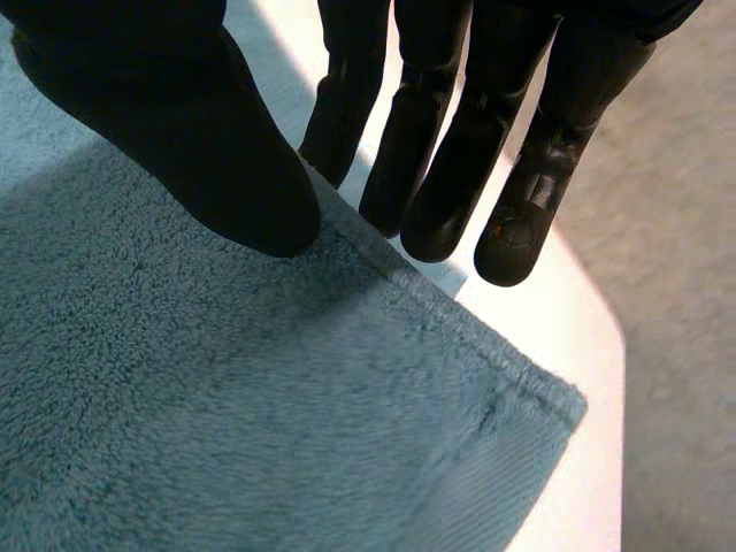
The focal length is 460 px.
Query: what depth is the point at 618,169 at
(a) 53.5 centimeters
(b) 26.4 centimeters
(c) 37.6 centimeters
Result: (a) 53.5 centimeters
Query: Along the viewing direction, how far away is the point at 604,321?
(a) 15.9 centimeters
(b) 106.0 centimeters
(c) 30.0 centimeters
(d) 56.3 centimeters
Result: (d) 56.3 centimeters
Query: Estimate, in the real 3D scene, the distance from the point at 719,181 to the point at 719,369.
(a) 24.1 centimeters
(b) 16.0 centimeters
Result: (a) 24.1 centimeters
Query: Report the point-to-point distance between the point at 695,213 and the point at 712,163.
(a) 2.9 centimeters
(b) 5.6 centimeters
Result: (b) 5.6 centimeters
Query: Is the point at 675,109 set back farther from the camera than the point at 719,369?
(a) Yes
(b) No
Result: (b) No
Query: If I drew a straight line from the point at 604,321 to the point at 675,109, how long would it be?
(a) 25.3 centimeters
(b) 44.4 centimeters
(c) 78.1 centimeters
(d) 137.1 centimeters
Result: (a) 25.3 centimeters
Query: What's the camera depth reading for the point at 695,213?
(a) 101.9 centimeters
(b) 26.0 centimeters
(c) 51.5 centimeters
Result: (c) 51.5 centimeters
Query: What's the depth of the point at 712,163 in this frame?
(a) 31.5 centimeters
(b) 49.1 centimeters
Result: (b) 49.1 centimeters
